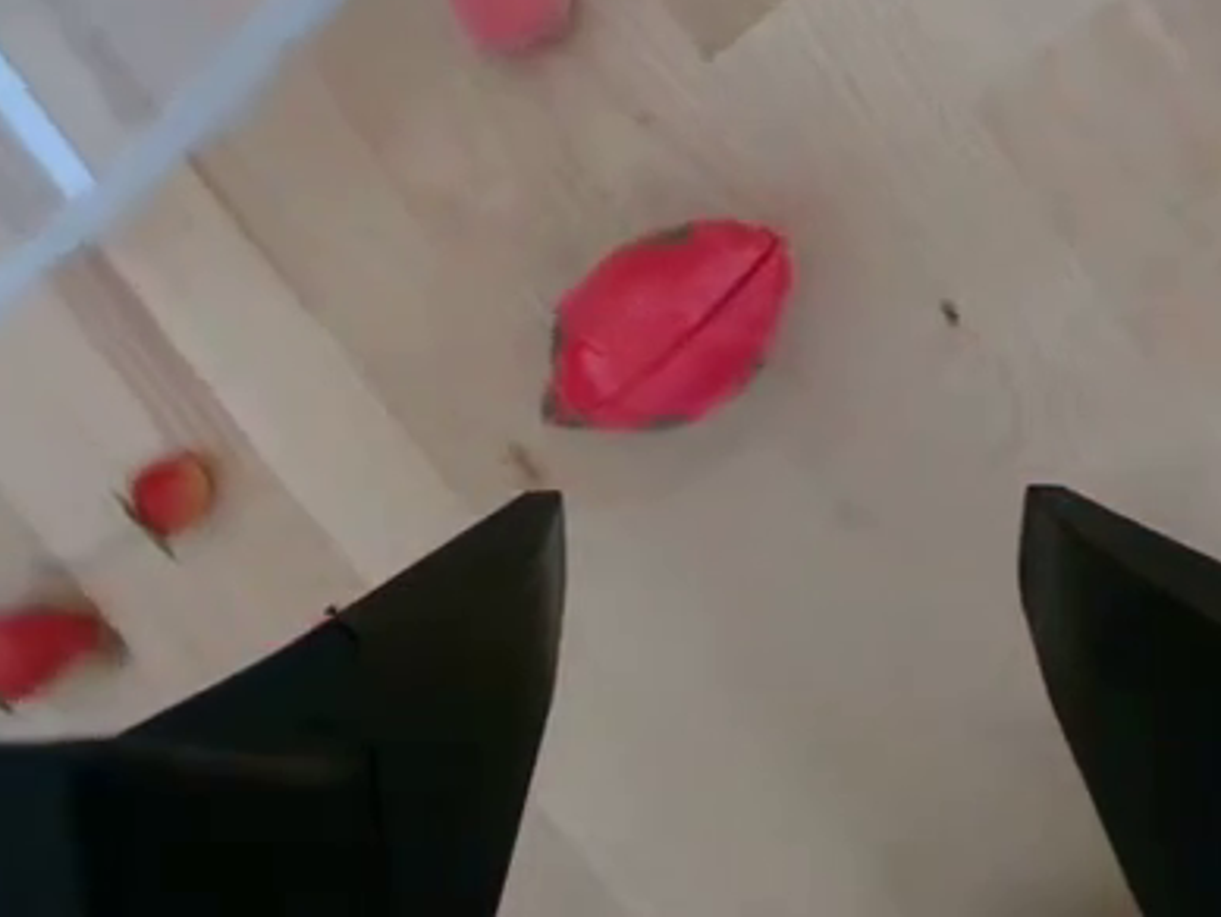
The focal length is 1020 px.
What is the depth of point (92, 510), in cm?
34.1
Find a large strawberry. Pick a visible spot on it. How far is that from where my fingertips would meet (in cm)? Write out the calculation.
Where the fingertips would meet: pixel (791, 531), depth ≈ 10.9 cm
Large strawberry: pixel (673, 321), depth ≈ 24.2 cm
Ahead = object depth − fingertip depth = 24.2 − 10.9 = 13.3 cm
Right of the fingertips ≈ -1.5 cm
Down from the fingertips ≈ -2.7 cm
Straight-line distance = √(ahead² + right² + down²) = √(13.3² + (-1.5)² + (-2.7)²) = 13.7 cm
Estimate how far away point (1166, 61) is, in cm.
24.5
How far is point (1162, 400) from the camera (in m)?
0.265
